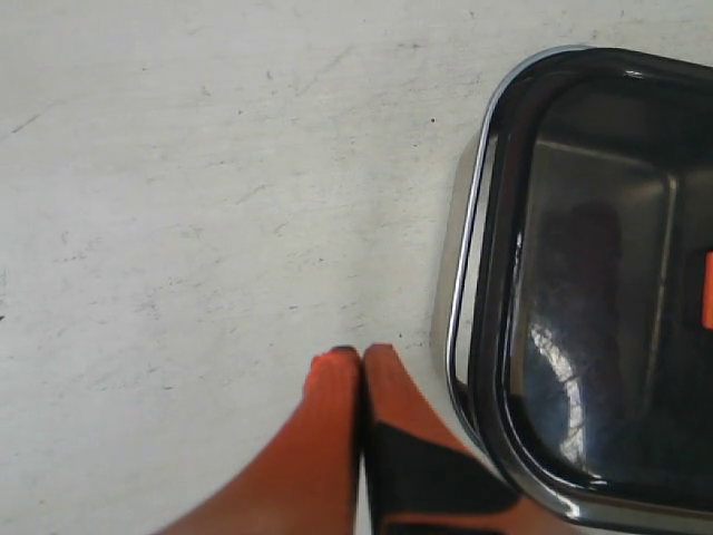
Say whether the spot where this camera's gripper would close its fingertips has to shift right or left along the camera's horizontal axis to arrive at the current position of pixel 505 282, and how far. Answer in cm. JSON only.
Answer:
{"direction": "right", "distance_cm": 4.5}

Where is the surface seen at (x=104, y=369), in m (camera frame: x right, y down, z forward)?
(-0.097, 0.049, 0.215)

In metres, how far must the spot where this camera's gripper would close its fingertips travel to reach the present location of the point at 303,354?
0.11

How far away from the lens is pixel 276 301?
0.23 m

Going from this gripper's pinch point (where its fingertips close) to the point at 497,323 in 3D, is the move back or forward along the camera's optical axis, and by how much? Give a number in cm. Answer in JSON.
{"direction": "forward", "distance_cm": 5.0}

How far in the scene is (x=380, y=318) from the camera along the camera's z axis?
23.3cm

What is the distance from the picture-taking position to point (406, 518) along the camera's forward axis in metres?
0.06

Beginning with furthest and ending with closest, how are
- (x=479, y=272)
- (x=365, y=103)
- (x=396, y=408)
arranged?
(x=365, y=103) → (x=479, y=272) → (x=396, y=408)

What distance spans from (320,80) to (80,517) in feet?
0.65

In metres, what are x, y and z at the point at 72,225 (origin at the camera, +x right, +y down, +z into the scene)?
(-0.111, -0.007, 0.217)

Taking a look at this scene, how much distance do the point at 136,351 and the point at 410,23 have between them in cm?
18.0

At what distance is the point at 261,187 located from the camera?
229mm

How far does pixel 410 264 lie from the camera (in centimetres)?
23.7

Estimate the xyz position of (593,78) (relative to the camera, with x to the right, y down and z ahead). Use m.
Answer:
(0.079, -0.054, 0.184)

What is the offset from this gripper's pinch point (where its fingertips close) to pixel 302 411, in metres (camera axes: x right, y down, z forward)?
(-0.010, -0.005, -0.032)

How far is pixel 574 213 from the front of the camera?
243mm

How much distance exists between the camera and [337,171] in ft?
0.77

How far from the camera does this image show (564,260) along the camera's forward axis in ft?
0.79

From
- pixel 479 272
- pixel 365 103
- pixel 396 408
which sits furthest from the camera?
pixel 365 103

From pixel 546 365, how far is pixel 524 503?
182 mm

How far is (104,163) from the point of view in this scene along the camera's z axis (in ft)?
0.72

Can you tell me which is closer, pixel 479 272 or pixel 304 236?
pixel 479 272

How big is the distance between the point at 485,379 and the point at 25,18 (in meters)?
0.22

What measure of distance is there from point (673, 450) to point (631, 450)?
0.02m

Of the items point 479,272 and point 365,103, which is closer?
point 479,272

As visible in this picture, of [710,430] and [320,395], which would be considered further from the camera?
[710,430]
